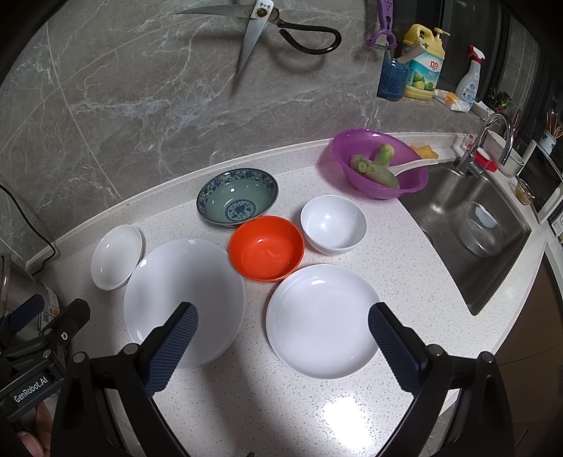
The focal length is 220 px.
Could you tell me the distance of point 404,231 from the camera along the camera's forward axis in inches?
14.16

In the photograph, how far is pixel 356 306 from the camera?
290 mm

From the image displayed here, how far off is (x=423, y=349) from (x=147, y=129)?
40.9cm

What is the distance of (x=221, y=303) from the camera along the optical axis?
0.974 feet

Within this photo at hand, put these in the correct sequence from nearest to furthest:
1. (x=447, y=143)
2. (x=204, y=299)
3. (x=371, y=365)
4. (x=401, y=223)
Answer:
(x=371, y=365), (x=204, y=299), (x=401, y=223), (x=447, y=143)

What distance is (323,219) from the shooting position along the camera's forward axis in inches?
14.84

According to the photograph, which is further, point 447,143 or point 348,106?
point 447,143

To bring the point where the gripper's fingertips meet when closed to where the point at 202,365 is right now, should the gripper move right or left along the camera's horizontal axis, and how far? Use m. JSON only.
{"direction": "left", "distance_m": 0.107}

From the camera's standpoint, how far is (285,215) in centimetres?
38.7

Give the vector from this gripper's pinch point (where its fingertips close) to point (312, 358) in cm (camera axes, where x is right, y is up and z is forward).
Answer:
(4.1, -11.8, 12.3)

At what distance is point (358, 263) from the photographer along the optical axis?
1.080ft

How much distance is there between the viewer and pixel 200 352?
0.832 feet

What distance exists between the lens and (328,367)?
0.243 m

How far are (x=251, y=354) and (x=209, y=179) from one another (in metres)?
0.317

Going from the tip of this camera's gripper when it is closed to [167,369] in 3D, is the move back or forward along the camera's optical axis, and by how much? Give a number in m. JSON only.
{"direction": "back", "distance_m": 0.060}

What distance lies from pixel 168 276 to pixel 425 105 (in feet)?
2.499

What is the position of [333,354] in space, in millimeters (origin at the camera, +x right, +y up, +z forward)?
(70, -152, 253)

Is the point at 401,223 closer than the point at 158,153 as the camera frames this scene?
No

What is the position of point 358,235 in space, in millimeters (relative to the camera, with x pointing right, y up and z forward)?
(129, 10, 342)

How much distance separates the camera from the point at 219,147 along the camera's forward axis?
0.358 metres

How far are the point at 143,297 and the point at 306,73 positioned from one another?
0.475 m

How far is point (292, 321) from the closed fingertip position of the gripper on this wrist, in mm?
170

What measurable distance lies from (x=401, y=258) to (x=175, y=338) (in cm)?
35.8

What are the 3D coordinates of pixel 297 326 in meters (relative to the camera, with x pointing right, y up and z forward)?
(0.023, -0.117, 0.278)

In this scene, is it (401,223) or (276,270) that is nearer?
(276,270)

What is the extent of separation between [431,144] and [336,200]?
21.12 inches

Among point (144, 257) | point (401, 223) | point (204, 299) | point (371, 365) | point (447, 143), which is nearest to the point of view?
point (371, 365)
